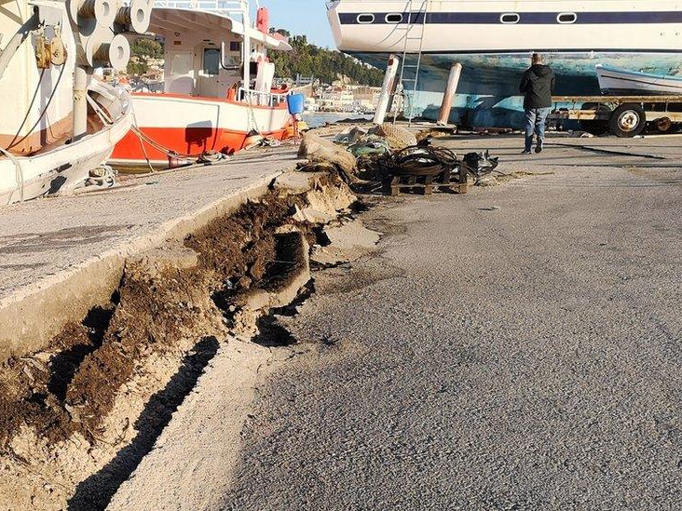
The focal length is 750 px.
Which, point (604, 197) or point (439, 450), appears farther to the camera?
point (604, 197)

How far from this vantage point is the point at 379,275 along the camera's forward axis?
5278 millimetres

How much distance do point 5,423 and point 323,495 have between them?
1134 millimetres

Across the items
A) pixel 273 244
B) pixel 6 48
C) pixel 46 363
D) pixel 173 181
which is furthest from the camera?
pixel 173 181

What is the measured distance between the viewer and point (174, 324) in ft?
12.7

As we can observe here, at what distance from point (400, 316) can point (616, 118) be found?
1434 centimetres

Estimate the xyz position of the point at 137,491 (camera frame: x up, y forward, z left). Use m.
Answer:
(-0.78, 2.46, 0.67)

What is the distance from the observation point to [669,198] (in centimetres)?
814

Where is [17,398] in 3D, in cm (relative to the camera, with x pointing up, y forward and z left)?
(-54, 276, 121)

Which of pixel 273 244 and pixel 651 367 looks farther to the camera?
pixel 273 244

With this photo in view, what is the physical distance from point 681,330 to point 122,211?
14.5 feet

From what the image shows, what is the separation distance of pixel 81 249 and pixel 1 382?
1.54 metres

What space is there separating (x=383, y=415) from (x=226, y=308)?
5.61ft

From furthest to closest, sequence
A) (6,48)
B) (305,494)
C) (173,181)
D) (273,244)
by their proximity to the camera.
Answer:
(173,181)
(6,48)
(273,244)
(305,494)

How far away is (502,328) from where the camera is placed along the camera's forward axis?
4.01 metres

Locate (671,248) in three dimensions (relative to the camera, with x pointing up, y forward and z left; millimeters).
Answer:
(57, 5803, -2523)

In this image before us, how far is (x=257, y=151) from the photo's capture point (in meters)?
16.4

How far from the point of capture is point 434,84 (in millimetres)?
22027

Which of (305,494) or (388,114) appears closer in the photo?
(305,494)

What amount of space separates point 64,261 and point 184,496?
6.09ft

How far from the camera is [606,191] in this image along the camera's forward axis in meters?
8.88

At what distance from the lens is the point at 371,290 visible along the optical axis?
4.88 m

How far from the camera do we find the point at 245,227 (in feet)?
20.6
